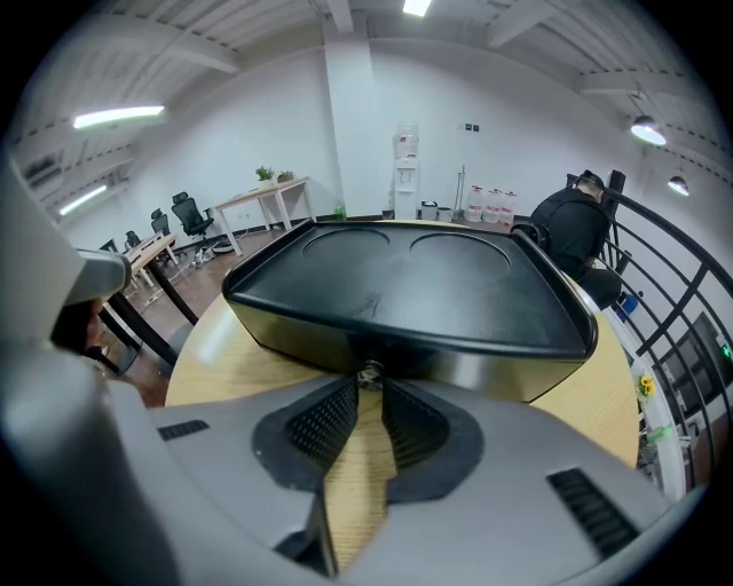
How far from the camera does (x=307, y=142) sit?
1.889 metres

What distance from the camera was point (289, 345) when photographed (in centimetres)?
12.2

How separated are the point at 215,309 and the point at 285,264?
181 mm

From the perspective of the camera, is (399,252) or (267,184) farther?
(267,184)

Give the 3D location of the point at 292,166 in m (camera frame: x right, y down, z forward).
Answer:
(-1.089, -1.800, 2.100)

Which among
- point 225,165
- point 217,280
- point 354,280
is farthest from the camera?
point 225,165

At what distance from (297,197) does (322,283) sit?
2.895 metres

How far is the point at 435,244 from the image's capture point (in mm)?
130

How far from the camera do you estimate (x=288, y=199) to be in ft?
7.902

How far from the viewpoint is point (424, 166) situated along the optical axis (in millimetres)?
2032

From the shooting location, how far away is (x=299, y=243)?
0.488 ft

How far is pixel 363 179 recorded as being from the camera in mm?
2110

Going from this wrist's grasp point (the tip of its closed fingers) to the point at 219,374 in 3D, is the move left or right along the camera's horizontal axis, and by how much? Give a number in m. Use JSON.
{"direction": "left", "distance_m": 0.140}

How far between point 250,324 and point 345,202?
2554mm

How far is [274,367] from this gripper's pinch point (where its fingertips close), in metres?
0.086

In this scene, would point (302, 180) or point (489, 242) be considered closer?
point (489, 242)

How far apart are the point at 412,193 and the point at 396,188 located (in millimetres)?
224

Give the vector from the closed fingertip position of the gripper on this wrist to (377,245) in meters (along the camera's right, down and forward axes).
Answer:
(0.015, -0.088, 0.028)

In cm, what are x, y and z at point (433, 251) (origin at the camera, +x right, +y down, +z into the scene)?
(5.0, -2.9, 12.5)

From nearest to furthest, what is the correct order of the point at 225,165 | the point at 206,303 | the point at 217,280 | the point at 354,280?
the point at 354,280
the point at 206,303
the point at 217,280
the point at 225,165

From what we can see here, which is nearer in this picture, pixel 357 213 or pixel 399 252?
pixel 399 252

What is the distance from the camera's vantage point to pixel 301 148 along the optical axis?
6.350ft

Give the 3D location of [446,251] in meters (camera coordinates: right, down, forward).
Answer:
(0.060, -0.029, 0.124)

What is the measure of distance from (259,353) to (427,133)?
2.805 metres

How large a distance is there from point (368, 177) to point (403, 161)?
516 mm

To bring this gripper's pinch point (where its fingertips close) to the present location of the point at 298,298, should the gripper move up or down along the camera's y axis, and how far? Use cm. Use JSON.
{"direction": "up", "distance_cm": 4.7}

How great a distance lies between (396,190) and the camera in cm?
209.0
